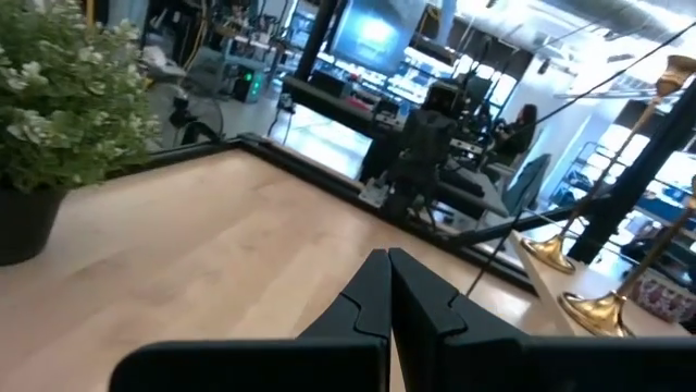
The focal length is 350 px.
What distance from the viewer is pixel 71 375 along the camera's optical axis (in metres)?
0.234

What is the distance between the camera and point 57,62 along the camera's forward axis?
0.711 feet

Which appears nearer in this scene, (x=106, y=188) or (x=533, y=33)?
(x=106, y=188)

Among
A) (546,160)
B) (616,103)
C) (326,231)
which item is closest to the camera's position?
(326,231)

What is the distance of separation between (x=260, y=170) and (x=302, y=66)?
524 mm

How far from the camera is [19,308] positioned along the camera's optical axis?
25.9 centimetres

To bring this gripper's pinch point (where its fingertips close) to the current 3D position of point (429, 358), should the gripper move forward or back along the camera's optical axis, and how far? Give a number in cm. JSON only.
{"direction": "back", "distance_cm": 4.4}

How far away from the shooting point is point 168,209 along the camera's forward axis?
451 mm

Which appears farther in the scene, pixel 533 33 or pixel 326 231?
pixel 533 33

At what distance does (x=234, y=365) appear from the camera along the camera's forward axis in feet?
0.117

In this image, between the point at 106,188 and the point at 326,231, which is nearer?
the point at 106,188

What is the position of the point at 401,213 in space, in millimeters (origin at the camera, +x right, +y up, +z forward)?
(107, -30, 741)

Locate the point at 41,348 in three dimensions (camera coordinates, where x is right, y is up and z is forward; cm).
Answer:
(-21.3, -10.3, 24.1)

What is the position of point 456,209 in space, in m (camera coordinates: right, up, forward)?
(0.313, -0.030, 1.044)

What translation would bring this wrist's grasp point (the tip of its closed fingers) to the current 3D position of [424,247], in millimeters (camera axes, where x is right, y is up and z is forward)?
(137, -76, 590)

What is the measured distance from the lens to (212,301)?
1.133ft

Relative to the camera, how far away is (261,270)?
0.419 metres

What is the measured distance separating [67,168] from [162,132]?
8.352ft

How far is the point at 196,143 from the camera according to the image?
63.3 centimetres

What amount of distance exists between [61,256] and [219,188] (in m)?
0.257

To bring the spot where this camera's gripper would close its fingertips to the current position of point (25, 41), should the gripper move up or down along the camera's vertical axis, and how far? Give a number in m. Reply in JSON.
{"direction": "up", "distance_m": 0.114}

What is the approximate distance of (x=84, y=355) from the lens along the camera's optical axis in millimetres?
249

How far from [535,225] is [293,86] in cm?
78.6

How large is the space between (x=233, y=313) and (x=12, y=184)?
0.646ft

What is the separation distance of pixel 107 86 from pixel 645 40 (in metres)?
5.697

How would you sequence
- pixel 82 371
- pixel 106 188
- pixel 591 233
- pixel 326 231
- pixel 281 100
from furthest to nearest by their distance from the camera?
1. pixel 281 100
2. pixel 591 233
3. pixel 326 231
4. pixel 106 188
5. pixel 82 371

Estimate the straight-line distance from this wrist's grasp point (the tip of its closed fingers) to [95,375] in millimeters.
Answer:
249
